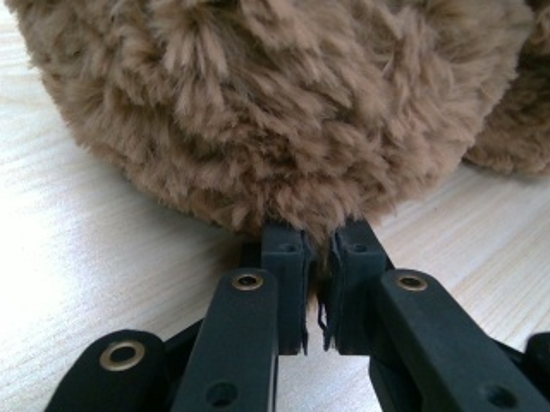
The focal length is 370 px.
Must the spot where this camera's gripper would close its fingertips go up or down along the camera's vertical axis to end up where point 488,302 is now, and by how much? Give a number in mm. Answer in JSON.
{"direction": "down", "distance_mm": 28}

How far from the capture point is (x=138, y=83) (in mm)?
78

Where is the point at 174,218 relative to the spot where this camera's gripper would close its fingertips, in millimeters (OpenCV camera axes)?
(-42, -3, 6)

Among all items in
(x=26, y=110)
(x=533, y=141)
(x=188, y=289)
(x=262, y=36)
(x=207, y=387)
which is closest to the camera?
(x=207, y=387)

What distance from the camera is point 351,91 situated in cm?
7.8

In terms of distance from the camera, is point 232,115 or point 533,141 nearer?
point 232,115

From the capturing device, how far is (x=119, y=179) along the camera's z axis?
13.2 cm

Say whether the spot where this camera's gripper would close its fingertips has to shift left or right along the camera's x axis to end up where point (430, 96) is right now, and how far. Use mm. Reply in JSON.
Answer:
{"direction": "right", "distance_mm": 26}

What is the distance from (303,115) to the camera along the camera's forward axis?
0.08 metres

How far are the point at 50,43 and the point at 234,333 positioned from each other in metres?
0.07

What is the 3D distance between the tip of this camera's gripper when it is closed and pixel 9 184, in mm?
97

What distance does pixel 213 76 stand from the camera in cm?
7.5

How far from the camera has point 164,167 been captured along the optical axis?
90 mm

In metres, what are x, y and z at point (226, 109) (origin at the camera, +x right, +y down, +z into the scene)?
(-0.010, -0.020, 0.078)

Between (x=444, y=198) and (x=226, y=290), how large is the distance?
0.418ft

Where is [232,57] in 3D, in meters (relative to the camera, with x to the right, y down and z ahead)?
(-0.008, -0.030, 0.075)

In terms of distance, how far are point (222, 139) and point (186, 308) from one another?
5.9 centimetres

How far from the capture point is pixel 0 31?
0.517 ft

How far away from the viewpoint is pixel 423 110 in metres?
0.09

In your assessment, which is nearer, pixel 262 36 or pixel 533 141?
pixel 262 36

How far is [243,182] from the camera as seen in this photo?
89 millimetres

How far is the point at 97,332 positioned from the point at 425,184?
0.10 metres

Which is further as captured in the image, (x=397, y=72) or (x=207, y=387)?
(x=397, y=72)

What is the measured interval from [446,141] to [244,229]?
0.06 m

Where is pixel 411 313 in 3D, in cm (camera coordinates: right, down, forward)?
(2.3, 1.8, 6.4)

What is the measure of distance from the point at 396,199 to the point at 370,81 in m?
0.03

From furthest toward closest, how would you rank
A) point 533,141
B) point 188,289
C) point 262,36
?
1. point 533,141
2. point 188,289
3. point 262,36
